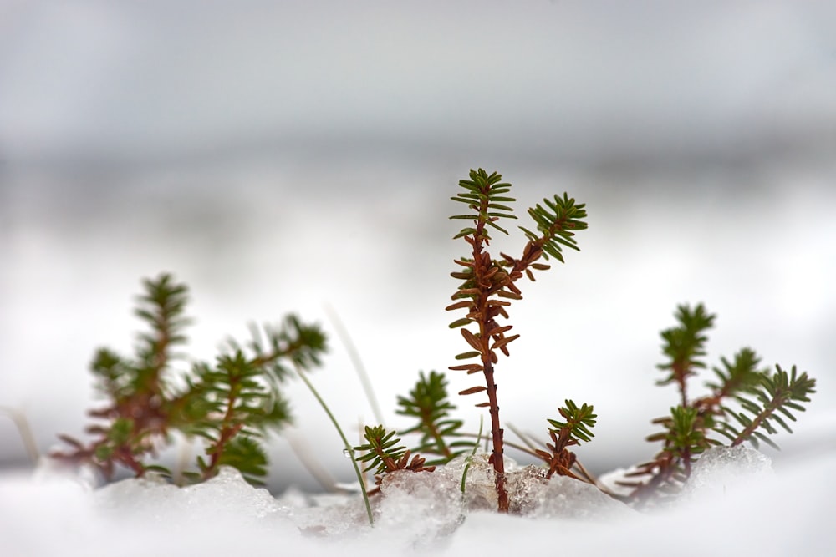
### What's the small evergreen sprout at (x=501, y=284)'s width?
2.7 cm

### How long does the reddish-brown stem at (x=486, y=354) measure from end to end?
8.1 cm

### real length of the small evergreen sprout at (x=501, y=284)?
7.9 cm

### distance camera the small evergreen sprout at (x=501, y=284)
22.0 cm

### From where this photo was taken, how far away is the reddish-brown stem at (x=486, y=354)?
22.3 cm

